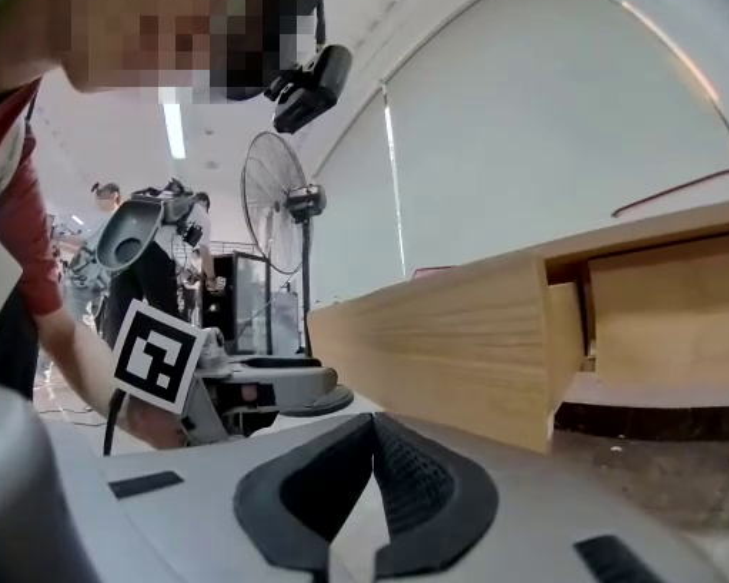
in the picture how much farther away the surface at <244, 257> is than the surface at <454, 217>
0.78 m
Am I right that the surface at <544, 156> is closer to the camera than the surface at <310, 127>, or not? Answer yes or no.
yes
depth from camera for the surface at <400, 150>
1.46 m
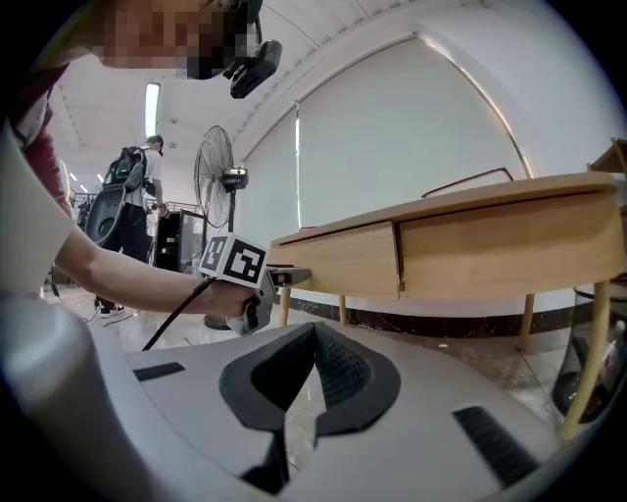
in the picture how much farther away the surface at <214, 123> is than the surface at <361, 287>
1.69 m
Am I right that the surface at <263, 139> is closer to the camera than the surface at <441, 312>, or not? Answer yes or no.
no
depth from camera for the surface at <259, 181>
2.10 m
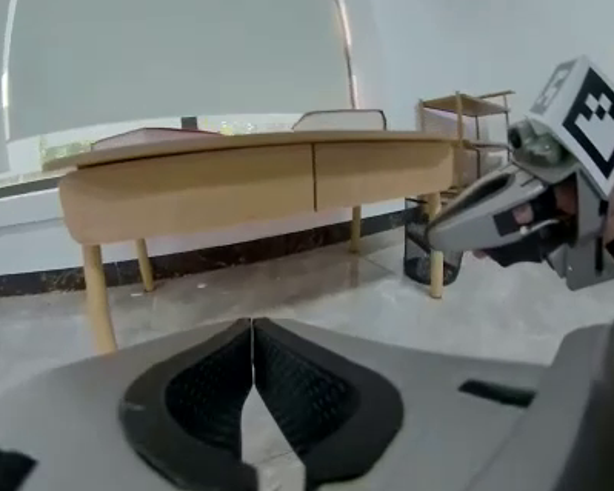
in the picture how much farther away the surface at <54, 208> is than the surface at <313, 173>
0.14 m
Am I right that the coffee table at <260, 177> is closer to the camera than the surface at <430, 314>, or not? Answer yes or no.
yes
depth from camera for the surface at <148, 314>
0.64 m
